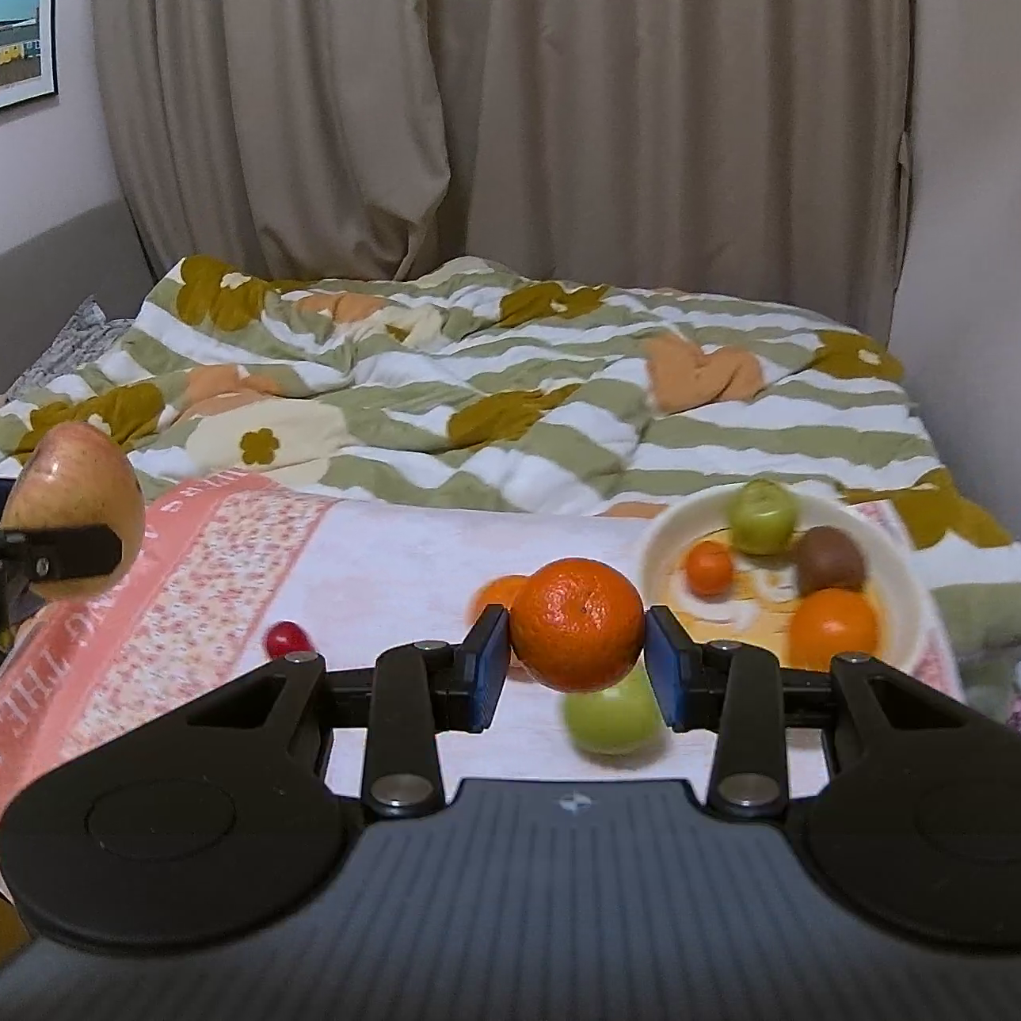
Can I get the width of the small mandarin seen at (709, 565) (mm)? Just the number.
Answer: 34
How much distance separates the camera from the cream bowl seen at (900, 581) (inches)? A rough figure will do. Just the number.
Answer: 14
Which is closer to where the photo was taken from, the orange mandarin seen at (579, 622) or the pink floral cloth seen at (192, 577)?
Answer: orange mandarin
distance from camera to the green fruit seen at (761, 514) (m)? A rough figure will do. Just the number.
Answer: 0.39
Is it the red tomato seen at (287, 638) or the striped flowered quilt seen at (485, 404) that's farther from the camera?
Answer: striped flowered quilt
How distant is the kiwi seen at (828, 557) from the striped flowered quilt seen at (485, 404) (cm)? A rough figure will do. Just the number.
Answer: 63
